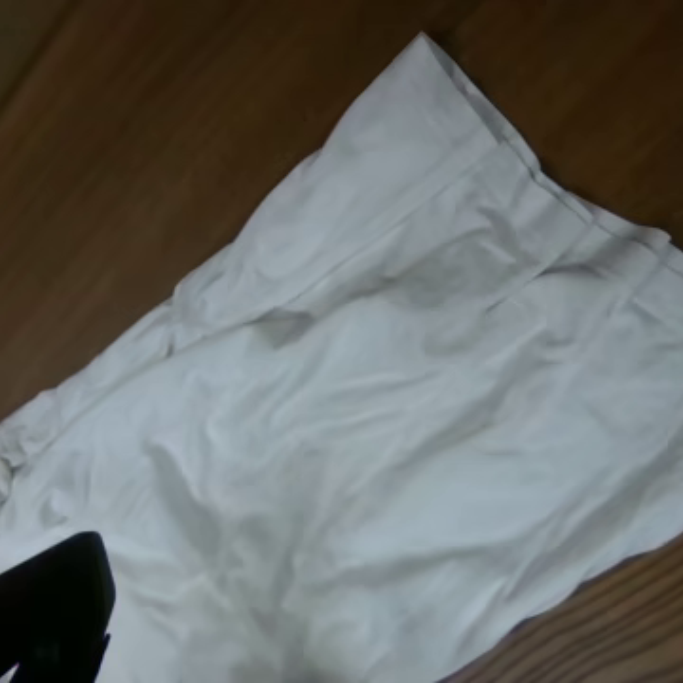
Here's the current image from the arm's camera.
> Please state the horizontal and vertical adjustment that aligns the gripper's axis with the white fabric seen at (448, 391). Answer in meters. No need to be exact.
right: 0.02m, down: 0.12m
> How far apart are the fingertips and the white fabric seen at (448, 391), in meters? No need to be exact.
0.30m
